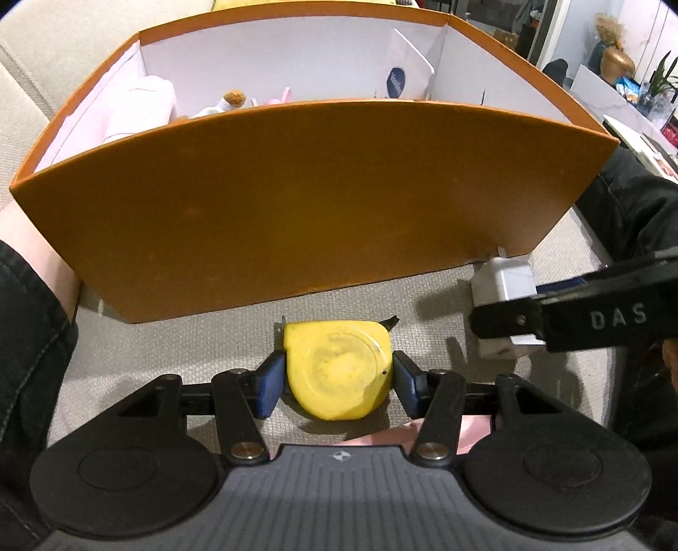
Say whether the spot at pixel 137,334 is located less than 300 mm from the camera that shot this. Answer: Yes
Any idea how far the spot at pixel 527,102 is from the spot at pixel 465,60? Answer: Measured point to point, the spot at pixel 527,102 and the spot at pixel 465,60 are 90 mm apart.
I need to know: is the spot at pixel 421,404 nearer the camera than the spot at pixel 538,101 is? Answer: Yes
